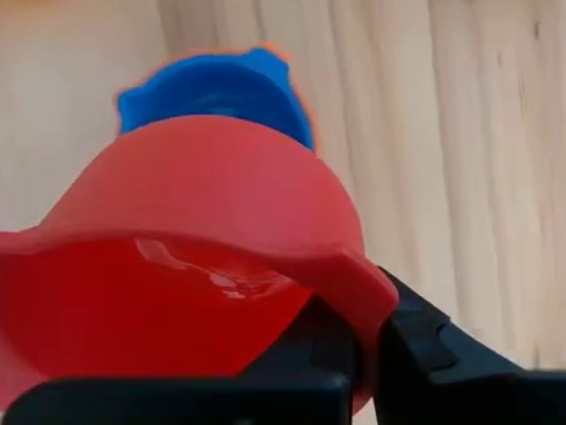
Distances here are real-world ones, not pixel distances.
distance the spot at [46, 370] to the spot at [333, 140] ... 186 mm
camera range to the spot at [402, 260] ... 263 mm
the spot at [436, 356] depth estimate ... 62 mm
the spot at [216, 336] depth from viewpoint ... 123 mm
the spot at [31, 137] camera distance ... 235 mm
further back: the spot at [333, 140] or the spot at [46, 370] ... the spot at [333, 140]
